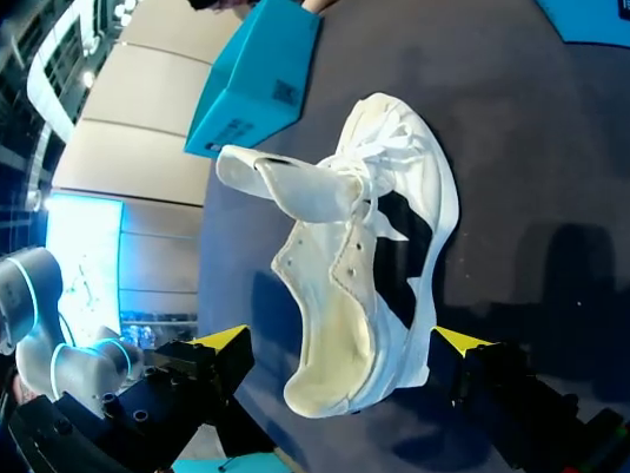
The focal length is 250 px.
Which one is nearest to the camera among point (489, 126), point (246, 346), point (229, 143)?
point (246, 346)

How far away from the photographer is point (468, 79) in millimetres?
177

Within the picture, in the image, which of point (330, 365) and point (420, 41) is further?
point (420, 41)

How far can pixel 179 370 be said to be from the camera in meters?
0.06

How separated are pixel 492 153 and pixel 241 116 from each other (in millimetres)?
391

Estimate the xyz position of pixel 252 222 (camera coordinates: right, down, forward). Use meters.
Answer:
(-0.127, -0.029, 0.492)

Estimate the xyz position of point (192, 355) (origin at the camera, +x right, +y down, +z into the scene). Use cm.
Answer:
(-4.4, 4.1, 7.2)

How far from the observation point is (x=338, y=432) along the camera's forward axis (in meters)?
0.27

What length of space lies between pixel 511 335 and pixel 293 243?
0.616 feet

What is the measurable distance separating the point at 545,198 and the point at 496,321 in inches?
4.19

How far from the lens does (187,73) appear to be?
172.1 centimetres

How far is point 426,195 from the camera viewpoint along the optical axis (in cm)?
17.2

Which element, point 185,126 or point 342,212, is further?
point 185,126

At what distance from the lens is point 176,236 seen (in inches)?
67.04

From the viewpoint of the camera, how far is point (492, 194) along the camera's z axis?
164mm

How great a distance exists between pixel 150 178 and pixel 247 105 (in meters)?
1.70

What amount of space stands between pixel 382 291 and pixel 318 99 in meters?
0.34

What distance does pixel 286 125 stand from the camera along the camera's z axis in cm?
42.4

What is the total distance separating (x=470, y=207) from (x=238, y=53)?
0.69 metres

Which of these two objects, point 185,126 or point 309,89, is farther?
point 185,126

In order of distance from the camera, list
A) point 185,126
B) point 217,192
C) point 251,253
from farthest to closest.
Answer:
point 185,126 → point 217,192 → point 251,253

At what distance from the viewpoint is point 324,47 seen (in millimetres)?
375

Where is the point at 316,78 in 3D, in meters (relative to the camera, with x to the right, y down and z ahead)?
(-0.005, -0.281, 0.379)
